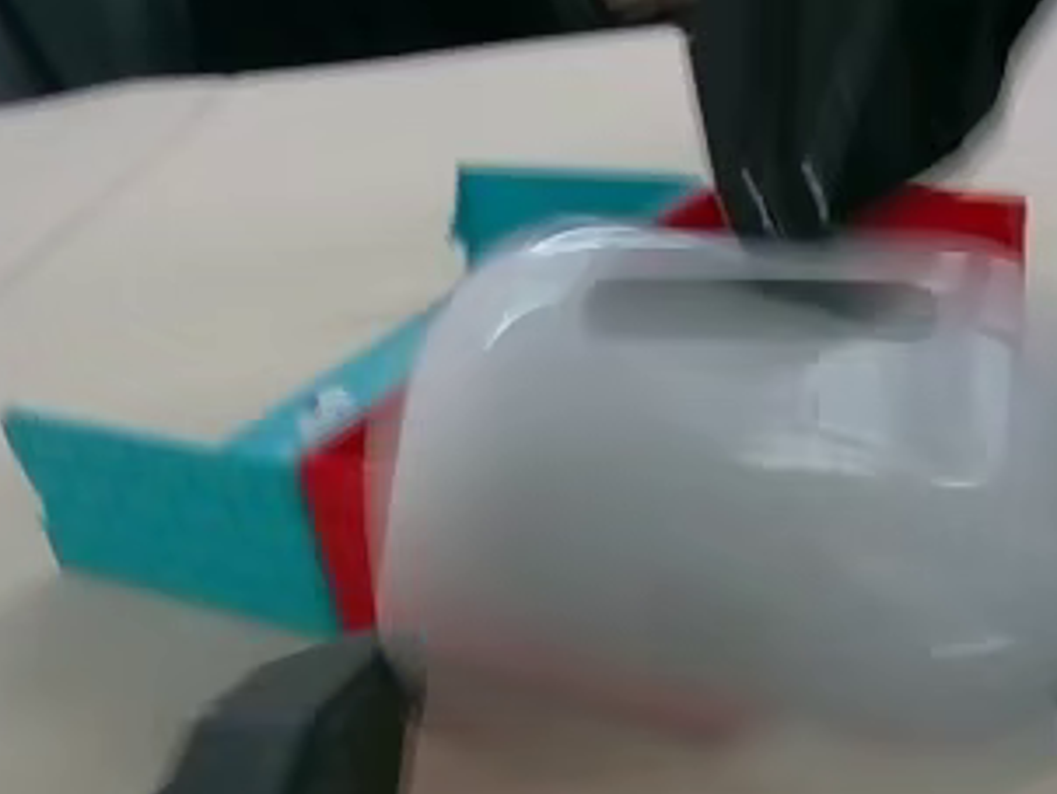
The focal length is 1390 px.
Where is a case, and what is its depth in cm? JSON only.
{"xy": [754, 505], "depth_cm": 9.2}
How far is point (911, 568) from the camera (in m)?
0.090
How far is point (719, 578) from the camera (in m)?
0.093
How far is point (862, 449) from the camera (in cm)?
9.3
